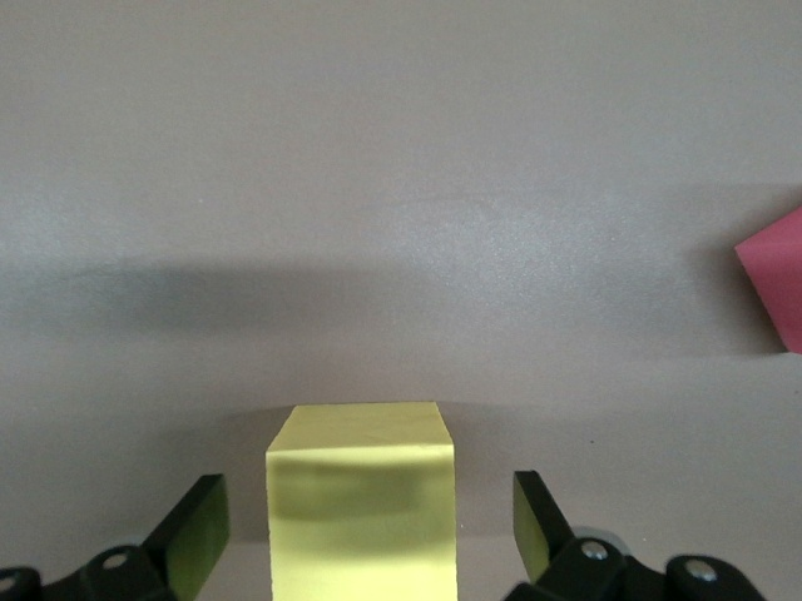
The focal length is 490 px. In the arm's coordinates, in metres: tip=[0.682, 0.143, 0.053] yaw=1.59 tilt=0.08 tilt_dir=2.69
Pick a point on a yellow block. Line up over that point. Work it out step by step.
Yellow block: pixel (361, 497)
Spot straight below the gripper: (372, 478)
Error right in the picture ≈ -0.003 m
Error up in the picture ≈ 0.000 m
Picture right, in the arm's axes = (cos(yaw), sin(yaw)) = (cos(1.59), sin(1.59)) = (-0.019, 1.000)
Picture up, in the arm's axes = (-sin(yaw), cos(yaw)) = (-1.000, -0.019)
Move = error right × picture right + error up × picture up = -0.003 × (-0.019, 1.000) + 0.000 × (-1.000, -0.019) = (0.000, -0.003) m
New position = tip + move = (0.682, 0.143) + (0.000, -0.003) = (0.682, 0.140) m
Length of the move = √(0.000² + (-0.003)²) = 0.003 m
Lined up before the move (within 0.02 m)? 0.003 < 0.02, so yes
